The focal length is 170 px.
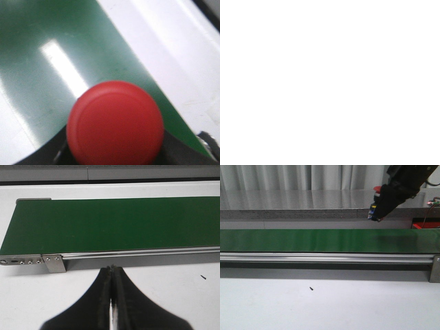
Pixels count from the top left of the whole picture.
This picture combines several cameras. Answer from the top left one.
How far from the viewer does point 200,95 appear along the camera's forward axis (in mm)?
274

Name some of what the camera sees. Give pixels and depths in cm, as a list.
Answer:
- red button [115,121]: 6.7 cm

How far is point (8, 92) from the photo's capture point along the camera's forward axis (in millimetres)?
183

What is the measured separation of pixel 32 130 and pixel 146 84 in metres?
0.13

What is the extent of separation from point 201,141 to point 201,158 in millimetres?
189

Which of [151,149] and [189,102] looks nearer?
[151,149]

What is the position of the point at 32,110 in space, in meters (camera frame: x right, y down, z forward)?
(-0.082, 0.034, 0.181)

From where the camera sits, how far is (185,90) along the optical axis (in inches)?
10.78

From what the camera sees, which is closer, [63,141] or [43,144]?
[63,141]

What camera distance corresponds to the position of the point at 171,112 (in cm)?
19.2

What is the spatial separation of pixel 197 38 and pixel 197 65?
0.162 feet

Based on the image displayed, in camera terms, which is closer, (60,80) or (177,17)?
(60,80)

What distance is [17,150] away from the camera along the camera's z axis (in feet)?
0.78

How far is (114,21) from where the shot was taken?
289 mm

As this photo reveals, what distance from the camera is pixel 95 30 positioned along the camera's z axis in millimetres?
205

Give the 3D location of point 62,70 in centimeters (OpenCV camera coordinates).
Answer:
(-5.3, -0.9, 19.2)

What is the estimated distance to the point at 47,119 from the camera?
0.593 ft

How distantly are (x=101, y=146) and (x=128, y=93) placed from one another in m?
0.02
